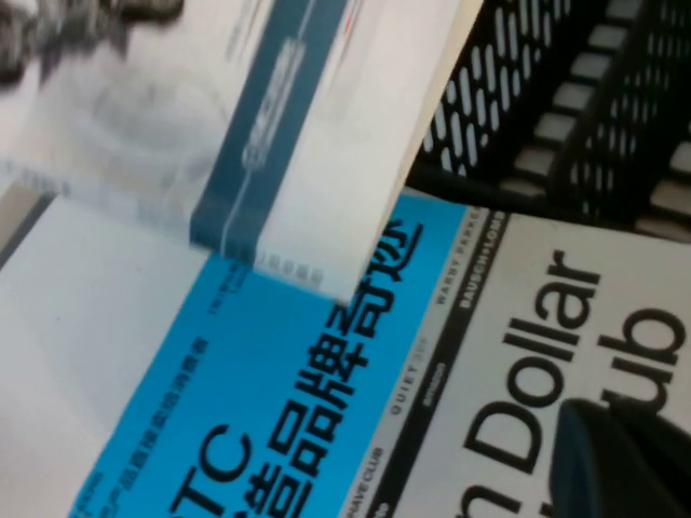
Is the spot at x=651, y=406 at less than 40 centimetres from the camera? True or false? True.
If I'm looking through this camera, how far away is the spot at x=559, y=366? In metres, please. The spot at x=559, y=366 sits about 0.201 metres away.
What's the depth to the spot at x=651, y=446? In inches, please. The camera is 3.5 inches from the spot at x=651, y=446.
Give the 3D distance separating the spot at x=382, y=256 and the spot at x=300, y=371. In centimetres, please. I'd say 5.4 centimetres.
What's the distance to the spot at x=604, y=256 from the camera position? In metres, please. Approximately 0.210 metres.
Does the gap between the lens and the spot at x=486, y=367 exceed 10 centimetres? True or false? True.
